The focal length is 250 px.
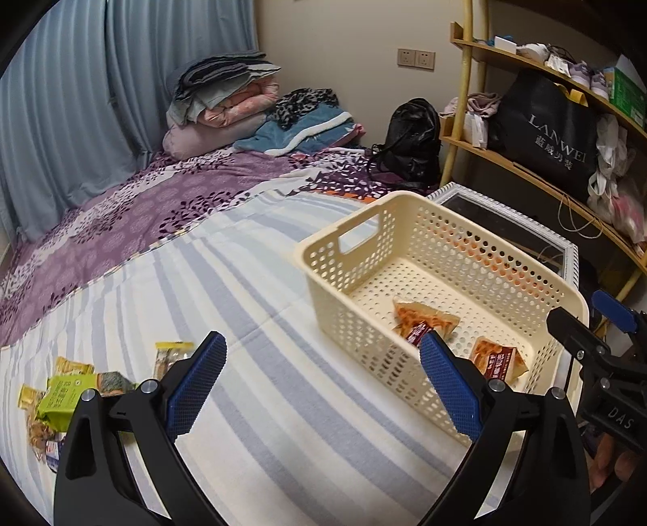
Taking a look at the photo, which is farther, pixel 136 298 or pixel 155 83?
pixel 155 83

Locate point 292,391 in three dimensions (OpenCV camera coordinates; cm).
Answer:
(-2.9, 12.6, 22.5)

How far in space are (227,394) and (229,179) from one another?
80.7cm

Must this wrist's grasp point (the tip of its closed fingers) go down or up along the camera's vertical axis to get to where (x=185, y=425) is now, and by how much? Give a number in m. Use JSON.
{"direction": "down", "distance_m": 0.020}

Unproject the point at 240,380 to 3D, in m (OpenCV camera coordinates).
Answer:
(-0.085, 0.121, 0.233)

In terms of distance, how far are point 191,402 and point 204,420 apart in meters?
0.181

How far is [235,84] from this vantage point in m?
0.924

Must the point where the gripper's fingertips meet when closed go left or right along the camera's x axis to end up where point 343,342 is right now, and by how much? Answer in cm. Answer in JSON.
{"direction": "right", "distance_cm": 2.4}

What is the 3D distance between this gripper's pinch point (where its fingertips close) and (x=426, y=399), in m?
0.125

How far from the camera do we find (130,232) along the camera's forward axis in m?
0.621

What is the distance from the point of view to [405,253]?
1.146 ft

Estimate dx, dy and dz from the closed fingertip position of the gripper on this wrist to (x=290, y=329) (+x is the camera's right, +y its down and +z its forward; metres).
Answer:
(-0.035, 0.039, 0.150)

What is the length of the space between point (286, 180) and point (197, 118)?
0.652 m

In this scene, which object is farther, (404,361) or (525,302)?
(525,302)

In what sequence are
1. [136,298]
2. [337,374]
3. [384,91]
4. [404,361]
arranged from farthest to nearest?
[384,91]
[136,298]
[337,374]
[404,361]

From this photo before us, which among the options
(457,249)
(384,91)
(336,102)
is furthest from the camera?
(336,102)

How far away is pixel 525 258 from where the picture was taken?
0.208 metres

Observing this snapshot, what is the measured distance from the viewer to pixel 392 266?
13.68 inches

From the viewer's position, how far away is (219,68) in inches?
32.52

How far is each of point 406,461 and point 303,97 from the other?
133.0cm

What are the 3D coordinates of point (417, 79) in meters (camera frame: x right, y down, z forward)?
(0.395, -0.761, 0.755)

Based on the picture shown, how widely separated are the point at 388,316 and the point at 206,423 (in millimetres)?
238

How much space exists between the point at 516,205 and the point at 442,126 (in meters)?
0.458

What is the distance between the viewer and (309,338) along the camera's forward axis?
0.271m

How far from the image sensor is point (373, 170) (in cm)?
88.9

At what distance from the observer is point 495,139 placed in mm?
522
